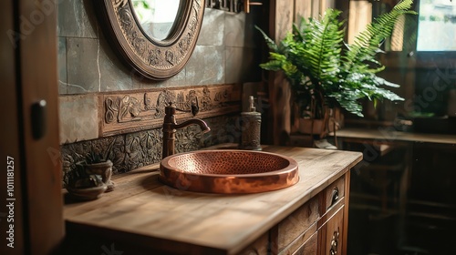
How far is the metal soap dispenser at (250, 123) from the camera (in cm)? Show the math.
Endpoints: (251, 95), (250, 149)
Actual size ≈ 26.8 cm
Size in pixels = √((251 − 250)² + (149 − 95)²) = 54 px
Focal length ≈ 480 px
Depth = focal length × actual size / size in pixels = 480 × 26.8 / 54 = 238.2 cm
